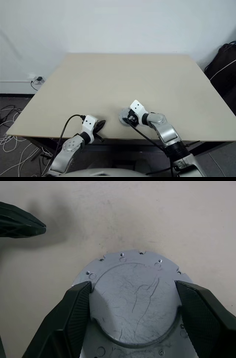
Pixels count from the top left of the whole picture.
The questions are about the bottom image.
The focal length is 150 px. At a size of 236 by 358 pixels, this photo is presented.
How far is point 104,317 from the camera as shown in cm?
8.5

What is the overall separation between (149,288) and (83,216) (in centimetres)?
13.6

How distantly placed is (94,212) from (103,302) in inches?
5.45

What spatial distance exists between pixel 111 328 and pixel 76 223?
5.58 inches

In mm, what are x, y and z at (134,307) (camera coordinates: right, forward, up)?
(11, 88, -23)

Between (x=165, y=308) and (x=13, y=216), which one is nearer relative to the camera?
(x=165, y=308)

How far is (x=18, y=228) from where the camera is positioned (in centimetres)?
13.8

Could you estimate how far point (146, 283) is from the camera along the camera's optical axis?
97 mm

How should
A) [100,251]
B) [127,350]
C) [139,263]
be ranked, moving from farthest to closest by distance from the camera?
[100,251] > [139,263] > [127,350]

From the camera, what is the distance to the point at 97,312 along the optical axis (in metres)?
0.087

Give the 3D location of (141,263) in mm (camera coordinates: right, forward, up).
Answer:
(18, 107, 4)

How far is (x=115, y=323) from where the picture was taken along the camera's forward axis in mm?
83

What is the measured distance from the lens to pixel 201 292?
0.073m

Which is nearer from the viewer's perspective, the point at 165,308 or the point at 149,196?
the point at 165,308

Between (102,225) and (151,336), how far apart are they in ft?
0.460

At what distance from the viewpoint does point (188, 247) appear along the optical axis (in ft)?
0.531

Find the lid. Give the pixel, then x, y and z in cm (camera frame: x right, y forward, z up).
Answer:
(132, 303), at (1.0, 9.0, -2.1)

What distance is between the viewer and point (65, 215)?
7.29 inches
